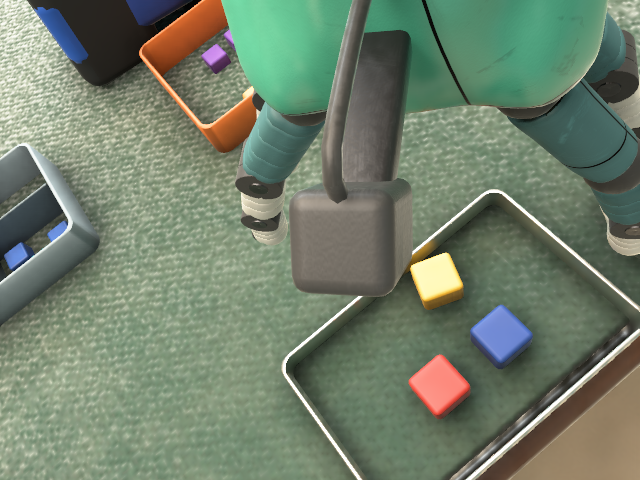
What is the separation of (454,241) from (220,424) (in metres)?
0.191

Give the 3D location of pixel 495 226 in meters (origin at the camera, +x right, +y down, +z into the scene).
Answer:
(0.114, -0.009, 0.364)

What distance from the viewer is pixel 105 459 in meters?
0.365

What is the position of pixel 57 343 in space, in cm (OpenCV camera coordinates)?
(-19.3, 7.6, 41.1)

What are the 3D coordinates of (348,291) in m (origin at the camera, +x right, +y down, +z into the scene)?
(0.005, 0.008, 0.092)

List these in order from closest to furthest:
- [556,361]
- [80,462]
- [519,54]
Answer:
1. [519,54]
2. [556,361]
3. [80,462]

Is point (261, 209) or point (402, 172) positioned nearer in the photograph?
point (261, 209)

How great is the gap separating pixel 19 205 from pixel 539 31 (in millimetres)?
420

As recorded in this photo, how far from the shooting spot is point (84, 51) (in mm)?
471

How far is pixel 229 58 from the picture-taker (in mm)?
486

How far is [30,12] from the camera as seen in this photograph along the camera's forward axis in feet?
1.924

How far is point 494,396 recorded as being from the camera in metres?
0.322

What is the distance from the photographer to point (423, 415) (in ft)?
1.075

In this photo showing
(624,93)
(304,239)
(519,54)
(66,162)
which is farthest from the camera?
(66,162)

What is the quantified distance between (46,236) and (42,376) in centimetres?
11.6

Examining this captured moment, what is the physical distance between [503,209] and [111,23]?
0.350 metres

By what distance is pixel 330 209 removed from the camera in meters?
0.090

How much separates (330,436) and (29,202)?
0.295 metres

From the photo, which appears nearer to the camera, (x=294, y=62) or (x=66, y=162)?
(x=294, y=62)

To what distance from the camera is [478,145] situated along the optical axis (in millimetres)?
391

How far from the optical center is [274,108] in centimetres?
15.0

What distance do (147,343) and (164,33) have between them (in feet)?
0.850

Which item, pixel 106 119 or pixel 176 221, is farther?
pixel 106 119
